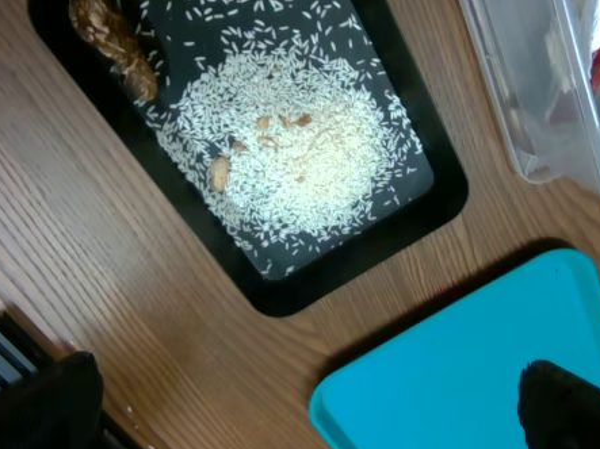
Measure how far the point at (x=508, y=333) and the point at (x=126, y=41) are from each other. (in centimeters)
41.7 cm.

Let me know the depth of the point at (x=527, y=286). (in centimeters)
41.1 cm.

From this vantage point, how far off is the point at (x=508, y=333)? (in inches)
17.0 in.

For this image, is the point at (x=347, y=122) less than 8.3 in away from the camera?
Nope.

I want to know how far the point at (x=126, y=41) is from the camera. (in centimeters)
27.2 cm.

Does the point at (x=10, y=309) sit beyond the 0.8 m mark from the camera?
Nope.

